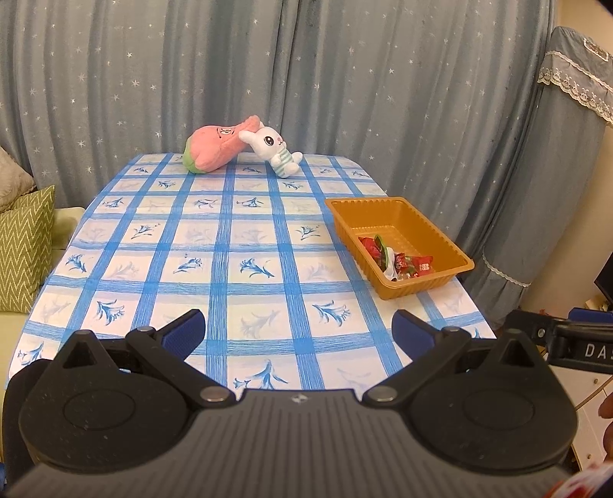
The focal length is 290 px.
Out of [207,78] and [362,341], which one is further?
[207,78]

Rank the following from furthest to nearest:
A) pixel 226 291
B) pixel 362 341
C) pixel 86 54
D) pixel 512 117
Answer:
pixel 512 117 > pixel 86 54 > pixel 226 291 > pixel 362 341

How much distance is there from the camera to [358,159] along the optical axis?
3.673 feet

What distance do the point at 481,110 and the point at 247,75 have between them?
3.281ft

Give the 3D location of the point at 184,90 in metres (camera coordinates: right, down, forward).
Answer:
(-0.391, -0.520, 0.824)

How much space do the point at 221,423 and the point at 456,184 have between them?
141.5 cm

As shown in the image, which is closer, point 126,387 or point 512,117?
point 126,387

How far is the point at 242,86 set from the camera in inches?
32.41

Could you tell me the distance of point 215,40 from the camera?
76.8 cm

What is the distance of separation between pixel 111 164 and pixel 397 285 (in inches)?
42.71

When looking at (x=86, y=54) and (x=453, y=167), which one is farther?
(x=453, y=167)

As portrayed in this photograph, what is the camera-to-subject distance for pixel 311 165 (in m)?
0.917

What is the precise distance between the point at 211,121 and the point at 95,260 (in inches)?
28.14

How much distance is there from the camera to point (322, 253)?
21.54 inches

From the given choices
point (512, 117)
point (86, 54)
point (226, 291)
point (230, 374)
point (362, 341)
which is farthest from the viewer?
point (512, 117)

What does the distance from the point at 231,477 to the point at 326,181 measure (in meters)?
0.826

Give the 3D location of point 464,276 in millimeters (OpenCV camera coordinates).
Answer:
(1006, 203, 1530)

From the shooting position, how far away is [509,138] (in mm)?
1071

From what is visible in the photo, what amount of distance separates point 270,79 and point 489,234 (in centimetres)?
133.3

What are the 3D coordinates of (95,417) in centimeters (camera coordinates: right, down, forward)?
(-4.5, 3.8, 4.2)

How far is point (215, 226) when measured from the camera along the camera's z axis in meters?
0.577

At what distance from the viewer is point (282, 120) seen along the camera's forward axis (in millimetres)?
963

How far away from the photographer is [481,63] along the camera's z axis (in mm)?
879
